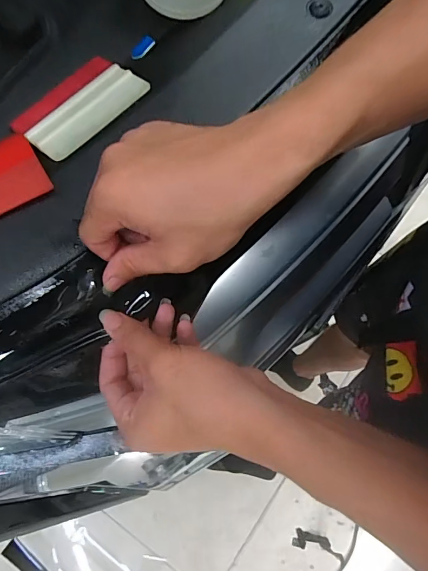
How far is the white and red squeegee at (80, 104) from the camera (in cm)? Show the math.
Endpoints: (34, 146), (130, 70)
Actual span ≈ 10.1 cm
Apparent span = √((130 - 34)² + (146 - 70)²) = 122 px
Focal length ≈ 400 px
Depth = focal length × actual span / apparent span = 400 × 10.1 / 122 = 33.1 cm
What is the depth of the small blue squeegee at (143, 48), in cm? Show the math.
Endpoints: (153, 38), (132, 59)
Actual span ≈ 2.7 cm
Apparent span = √((153 - 132)² + (59 - 38)²) = 30 px
Depth = focal length × actual span / apparent span = 400 × 2.7 / 30 = 36.0 cm
